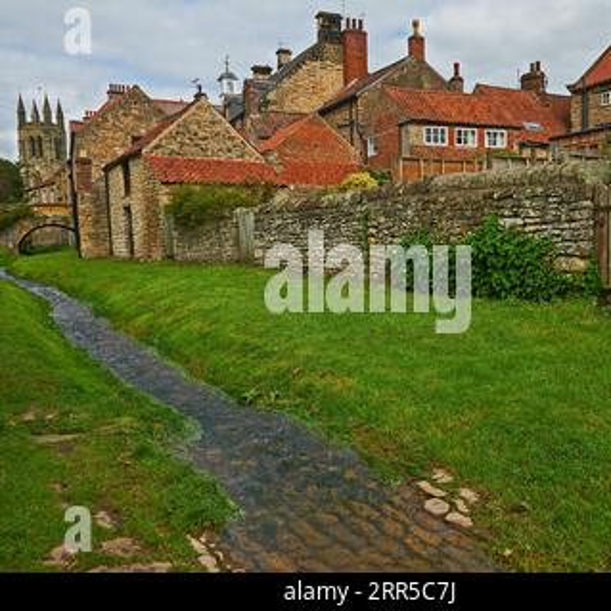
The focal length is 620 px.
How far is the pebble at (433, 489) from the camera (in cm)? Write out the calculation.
Edges: (417, 481), (444, 497)
True span ≈ 26.2 cm
Apparent span = √((444 - 417)² + (497 - 481)²) = 31 px
Distance = focal length · true span / apparent span = 620 · 26.2 / 31 = 524.0 cm
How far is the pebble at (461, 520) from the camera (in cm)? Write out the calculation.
Edges: (446, 514), (473, 525)
True span ≈ 21.9 cm
Apparent span = √((473 - 446)² + (525 - 514)²) = 29 px
Distance = focal length · true span / apparent span = 620 · 21.9 / 29 = 468.2 cm
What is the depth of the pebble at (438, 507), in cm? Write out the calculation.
Edges: (423, 503), (449, 509)
True span ≈ 21.2 cm
Apparent span = √((449 - 423)² + (509 - 503)²) = 27 px
Distance = focal length · true span / apparent span = 620 · 21.2 / 27 = 486.8 cm
